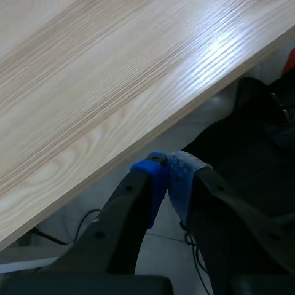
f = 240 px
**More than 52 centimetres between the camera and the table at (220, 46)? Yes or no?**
No

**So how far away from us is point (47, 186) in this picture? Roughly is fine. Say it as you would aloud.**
Twenty-two centimetres

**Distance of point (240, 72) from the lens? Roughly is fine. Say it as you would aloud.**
Twenty-one centimetres

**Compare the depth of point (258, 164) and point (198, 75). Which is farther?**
Point (258, 164)

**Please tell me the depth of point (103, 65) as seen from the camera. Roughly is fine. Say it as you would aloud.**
Twenty-five centimetres

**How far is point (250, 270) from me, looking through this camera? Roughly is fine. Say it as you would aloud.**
Seven centimetres

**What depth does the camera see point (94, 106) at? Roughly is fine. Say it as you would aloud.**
Twenty-three centimetres

